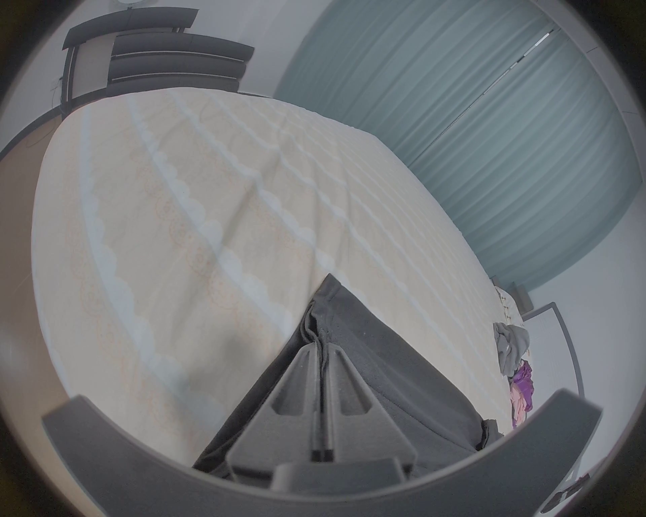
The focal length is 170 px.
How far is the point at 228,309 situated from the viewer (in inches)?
4.00

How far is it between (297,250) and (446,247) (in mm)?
546

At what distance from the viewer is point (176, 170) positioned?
0.400ft

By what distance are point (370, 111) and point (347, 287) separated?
65.54 inches

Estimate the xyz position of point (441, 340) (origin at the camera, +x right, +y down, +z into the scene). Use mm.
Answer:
(182, 125, 220)

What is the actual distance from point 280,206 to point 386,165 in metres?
0.612

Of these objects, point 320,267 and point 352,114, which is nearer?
point 320,267

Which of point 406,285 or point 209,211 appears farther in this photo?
point 406,285

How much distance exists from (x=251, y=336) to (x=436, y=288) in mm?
323

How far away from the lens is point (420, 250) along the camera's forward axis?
33.5cm

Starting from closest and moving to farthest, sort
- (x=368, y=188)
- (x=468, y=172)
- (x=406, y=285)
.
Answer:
(x=406, y=285), (x=368, y=188), (x=468, y=172)

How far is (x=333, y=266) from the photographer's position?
17.3 cm

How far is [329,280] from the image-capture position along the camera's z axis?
0.513 ft

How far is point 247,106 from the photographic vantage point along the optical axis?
26.4 centimetres

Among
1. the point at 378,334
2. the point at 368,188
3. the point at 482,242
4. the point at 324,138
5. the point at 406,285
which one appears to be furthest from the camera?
the point at 482,242

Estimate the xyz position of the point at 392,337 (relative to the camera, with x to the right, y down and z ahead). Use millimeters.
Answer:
(68, 76, 152)

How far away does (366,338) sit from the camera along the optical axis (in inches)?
5.41

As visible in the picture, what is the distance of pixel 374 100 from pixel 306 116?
48.39 inches

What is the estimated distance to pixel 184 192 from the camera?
0.390 feet

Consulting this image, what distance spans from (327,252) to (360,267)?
4.5 centimetres

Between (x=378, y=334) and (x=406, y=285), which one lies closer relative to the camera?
(x=378, y=334)

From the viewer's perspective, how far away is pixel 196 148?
0.146m

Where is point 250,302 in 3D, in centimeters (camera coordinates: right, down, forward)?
(-4.9, 3.0, 11.2)
